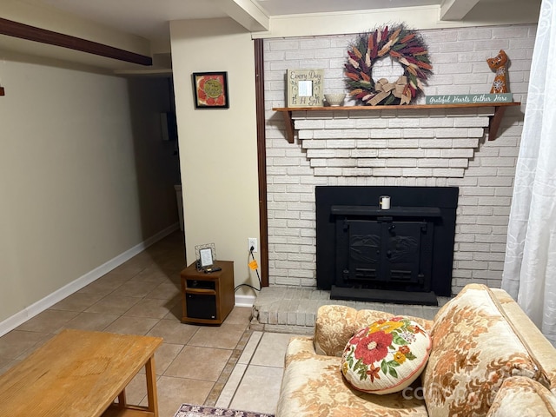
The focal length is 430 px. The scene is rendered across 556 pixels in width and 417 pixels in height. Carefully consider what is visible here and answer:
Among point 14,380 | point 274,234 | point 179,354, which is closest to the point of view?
point 14,380

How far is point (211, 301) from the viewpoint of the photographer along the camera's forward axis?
3.09 m

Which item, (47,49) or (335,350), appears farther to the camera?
(47,49)

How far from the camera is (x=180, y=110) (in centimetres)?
327

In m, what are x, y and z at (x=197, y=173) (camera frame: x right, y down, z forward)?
(-0.62, -0.27, 3.33)

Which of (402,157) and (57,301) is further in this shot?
(57,301)

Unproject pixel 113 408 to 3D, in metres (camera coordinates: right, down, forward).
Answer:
(-0.79, 0.97, 2.08)

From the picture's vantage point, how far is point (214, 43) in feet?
10.2

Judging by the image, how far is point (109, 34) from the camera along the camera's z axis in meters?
3.35

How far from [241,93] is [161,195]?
2.60 m

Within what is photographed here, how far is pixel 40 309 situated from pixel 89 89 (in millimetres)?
1991

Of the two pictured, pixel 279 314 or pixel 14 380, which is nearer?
pixel 14 380

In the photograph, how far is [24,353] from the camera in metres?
2.80

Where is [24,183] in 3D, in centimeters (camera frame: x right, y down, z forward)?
(-193, -19, 327)

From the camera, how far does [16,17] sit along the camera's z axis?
8.23ft

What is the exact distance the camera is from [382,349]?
5.19 ft

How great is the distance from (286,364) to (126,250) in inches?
126

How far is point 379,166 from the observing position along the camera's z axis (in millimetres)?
3053

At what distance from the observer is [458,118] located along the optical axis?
2.85 m

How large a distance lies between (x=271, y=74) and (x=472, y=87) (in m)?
1.36

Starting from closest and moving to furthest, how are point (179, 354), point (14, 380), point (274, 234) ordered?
1. point (14, 380)
2. point (179, 354)
3. point (274, 234)

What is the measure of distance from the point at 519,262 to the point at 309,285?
5.73ft

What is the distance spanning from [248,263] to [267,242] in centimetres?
22
